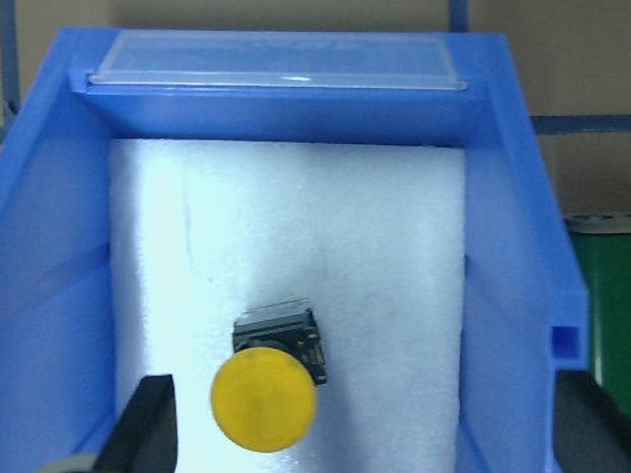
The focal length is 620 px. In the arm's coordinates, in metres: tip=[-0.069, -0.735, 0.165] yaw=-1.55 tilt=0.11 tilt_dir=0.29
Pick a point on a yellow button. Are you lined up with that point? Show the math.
Yellow button: pixel (262, 392)
Going straight down, the gripper lands at: (348, 285)
Offset right in the image ≈ -0.032 m
Offset up in the image ≈ -0.022 m
Image right, in the arm's axes = (cos(yaw), sin(yaw)) = (cos(-1.55), sin(-1.55)) = (0.021, -1.000)
Image up, in the arm's axes = (-sin(yaw), cos(yaw)) = (1.000, 0.021)
Move = offset right × image right + offset up × image up = -0.032 × (0.021, -1.000) + (-0.022) × (1.000, 0.021) = (-0.023, 0.032) m
Target = tip + move = (-0.069, -0.735) + (-0.023, 0.032) = (-0.092, -0.703) m
Distance to move = √((-0.023)² + 0.032²) = 0.039 m
Lined up (within 0.02 m)? 0.039 ≥ 0.02, so no
